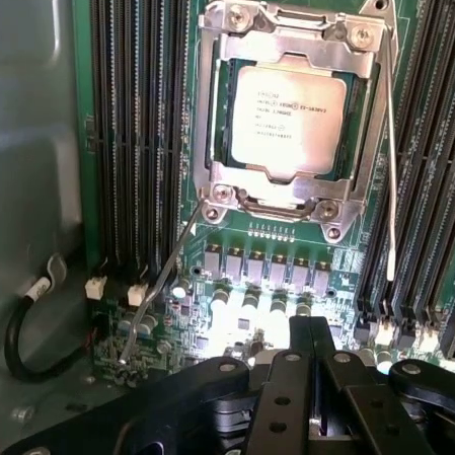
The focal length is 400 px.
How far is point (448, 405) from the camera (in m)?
0.09
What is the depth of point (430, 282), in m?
0.18
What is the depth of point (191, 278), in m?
0.20
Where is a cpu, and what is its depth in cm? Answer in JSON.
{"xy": [293, 119], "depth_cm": 15.8}
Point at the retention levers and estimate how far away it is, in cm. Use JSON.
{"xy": [391, 152], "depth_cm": 16.3}
